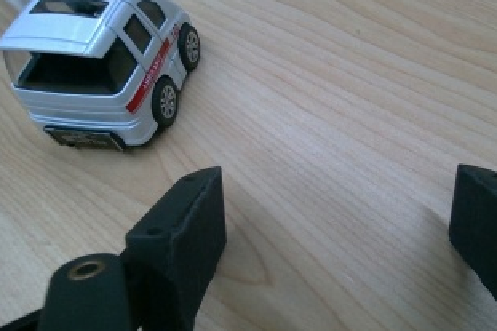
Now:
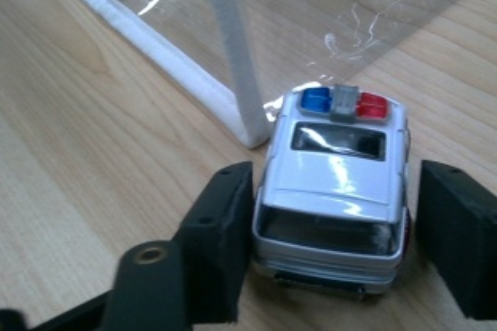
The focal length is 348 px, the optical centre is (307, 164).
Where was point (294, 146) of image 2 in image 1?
[32, 12]
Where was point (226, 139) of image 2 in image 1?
hidden
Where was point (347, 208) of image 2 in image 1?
[57, 47]
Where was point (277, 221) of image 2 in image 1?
[28, 74]
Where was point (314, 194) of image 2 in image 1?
[33, 39]
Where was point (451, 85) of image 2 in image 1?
[263, 3]
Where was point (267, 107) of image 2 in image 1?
hidden
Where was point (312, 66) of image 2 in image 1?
out of view
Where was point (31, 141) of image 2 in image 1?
out of view
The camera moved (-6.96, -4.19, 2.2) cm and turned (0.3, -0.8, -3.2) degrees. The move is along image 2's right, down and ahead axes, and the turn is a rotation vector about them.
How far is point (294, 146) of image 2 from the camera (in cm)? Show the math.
Same point in image 1: (32, 12)
Lens distortion: small
Corrected for the turn = (32, 12) rotated by (-0.3, 0.8, 3.2) degrees = (49, 1)
Parallax in x = 49 - 294 = -245 px
Pixels from centre = 49 - 307 = -258 px
Depth = (focal length * move right - pixels from centre * move ahead) / parallax = (348 * (-6.96) - (-258) * 2.2) / (-245) = (-2422.08 - (-567.6)) / (-245) = -1854.48 / (-245) = 7.6 cm
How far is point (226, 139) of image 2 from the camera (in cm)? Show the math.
Same point in image 1: hidden, so can't triangulate
Depth by eye: about 12.5 cm
